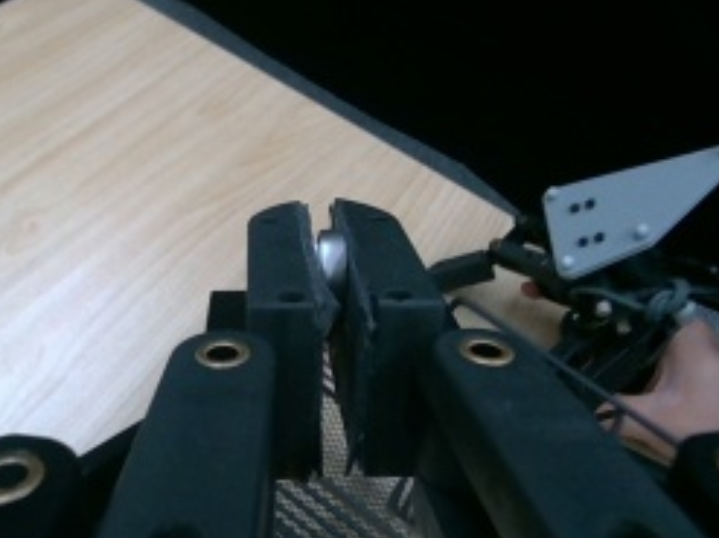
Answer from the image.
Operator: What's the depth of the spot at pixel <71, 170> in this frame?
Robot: 0.404 metres
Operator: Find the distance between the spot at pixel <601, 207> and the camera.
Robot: 0.316 metres
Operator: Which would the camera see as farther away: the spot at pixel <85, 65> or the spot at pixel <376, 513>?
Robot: the spot at pixel <85, 65>
